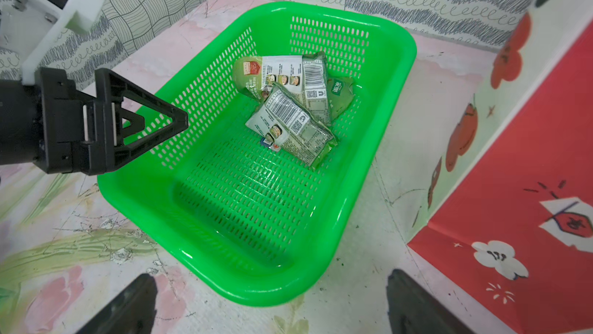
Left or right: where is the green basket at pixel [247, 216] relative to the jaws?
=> left
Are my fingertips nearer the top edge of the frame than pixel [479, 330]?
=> yes
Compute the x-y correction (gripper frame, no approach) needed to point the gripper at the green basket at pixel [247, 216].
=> left by 27 millimetres, down by 125 millimetres
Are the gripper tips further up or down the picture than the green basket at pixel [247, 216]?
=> down
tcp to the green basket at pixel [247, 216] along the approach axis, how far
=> 175 millimetres
